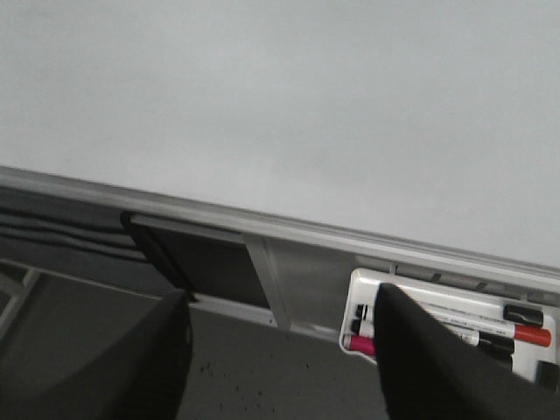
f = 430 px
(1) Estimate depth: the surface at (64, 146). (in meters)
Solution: The surface at (64, 146) sits about 0.341 m away.
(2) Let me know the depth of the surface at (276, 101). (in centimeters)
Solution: About 27.6 cm from the camera.
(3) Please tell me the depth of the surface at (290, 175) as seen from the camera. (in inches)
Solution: The surface at (290, 175) sits about 11.7 in away.
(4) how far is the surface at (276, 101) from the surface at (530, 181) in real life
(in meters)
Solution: Straight line: 0.160 m.
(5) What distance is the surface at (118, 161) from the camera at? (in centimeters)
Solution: It's roughly 33.3 cm from the lens.
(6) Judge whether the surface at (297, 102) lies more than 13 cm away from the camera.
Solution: Yep.
